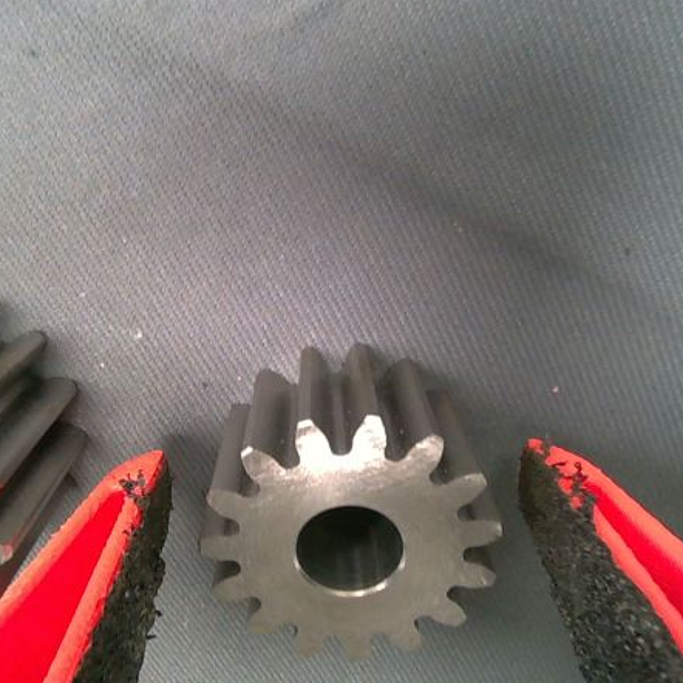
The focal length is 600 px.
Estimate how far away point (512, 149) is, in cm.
8.8
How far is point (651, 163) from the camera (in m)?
0.088
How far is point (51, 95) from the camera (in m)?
0.087
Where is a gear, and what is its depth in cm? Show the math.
Location: (356, 552)
Edge pixels: (277, 375), (399, 647)
Span in the image = √((399 − 277)² + (647 − 375)²) = 298 px
Real span ≈ 4.5 cm
Distance from the camera = focal length × real span / span in the image = 600 × 4.5 / 298 = 9.1 cm
